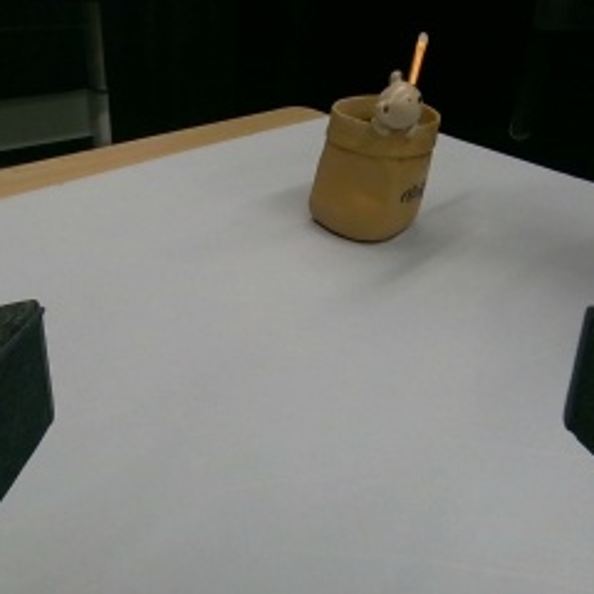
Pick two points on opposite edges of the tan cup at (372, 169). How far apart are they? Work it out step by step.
Real size ≈ 10.7 cm
Edge pixels: (355, 241), (397, 70)
Size in pixels = √((397 - 355)² + (241 - 70)²) = 176 px
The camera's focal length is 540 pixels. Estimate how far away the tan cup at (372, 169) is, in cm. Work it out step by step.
Distance from the camera = focal length × real size / size in pixels = 540 × 10.7 / 176 = 32.8 cm
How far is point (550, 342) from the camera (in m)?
0.291
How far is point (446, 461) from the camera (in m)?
0.220
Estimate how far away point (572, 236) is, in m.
0.403
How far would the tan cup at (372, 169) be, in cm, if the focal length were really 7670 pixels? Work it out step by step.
Distance from the camera = focal length × real size / size in pixels = 7670 × 10.7 / 176 = 466.3 cm
